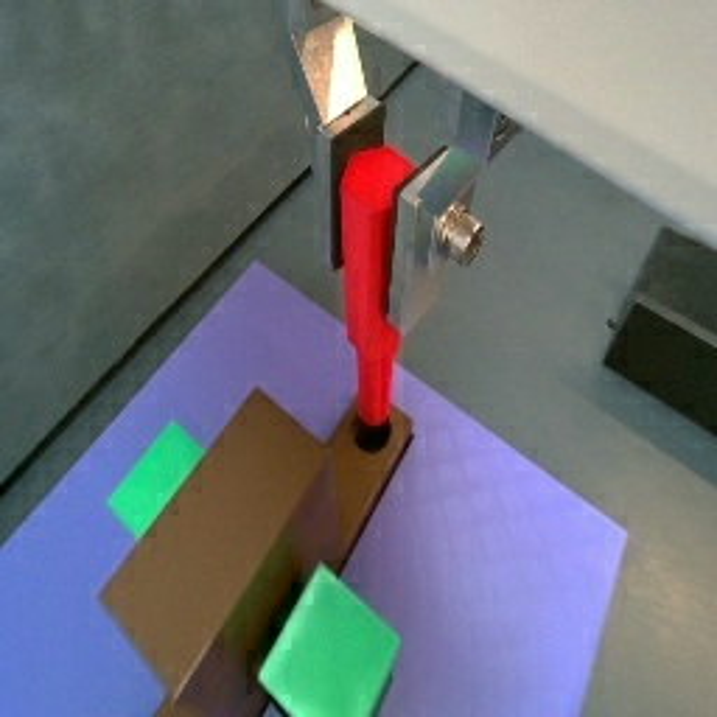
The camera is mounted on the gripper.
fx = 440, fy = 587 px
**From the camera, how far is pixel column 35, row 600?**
about 188 millimeters

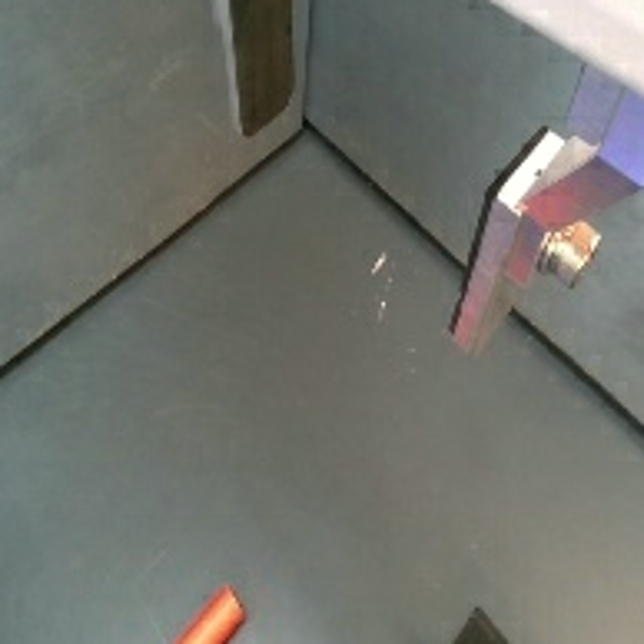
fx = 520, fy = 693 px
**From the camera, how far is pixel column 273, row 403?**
about 326 millimeters

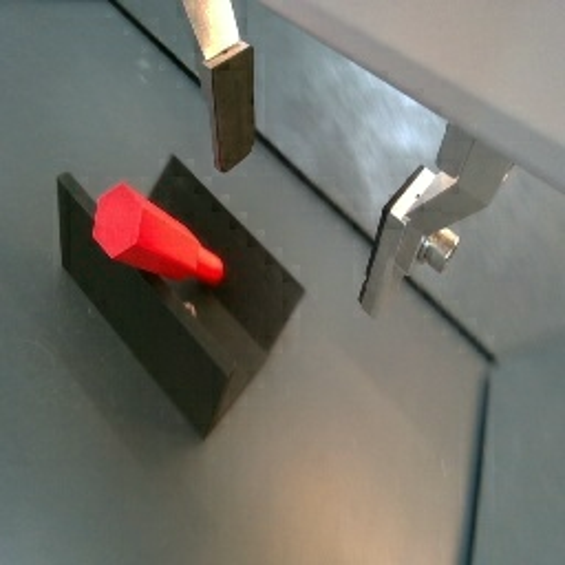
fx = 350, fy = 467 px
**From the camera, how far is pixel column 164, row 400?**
about 187 millimeters

